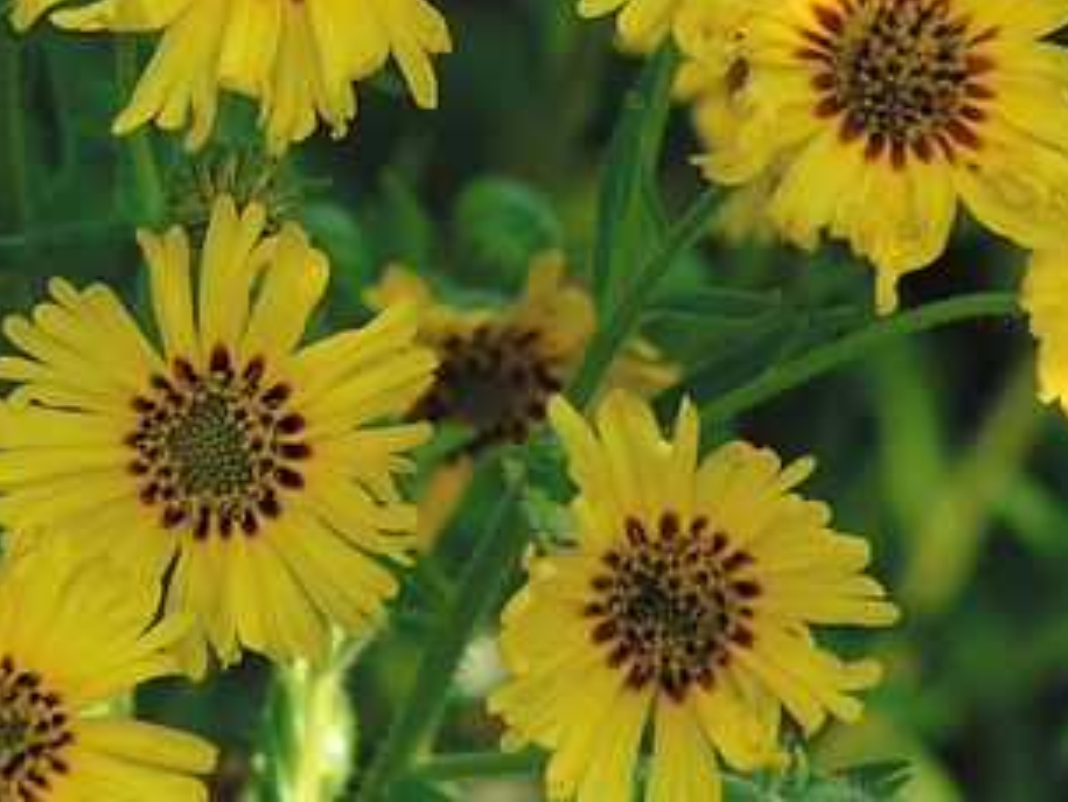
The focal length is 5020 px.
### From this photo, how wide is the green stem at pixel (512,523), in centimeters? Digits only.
0.3

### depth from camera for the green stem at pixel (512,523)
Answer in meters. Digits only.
0.425

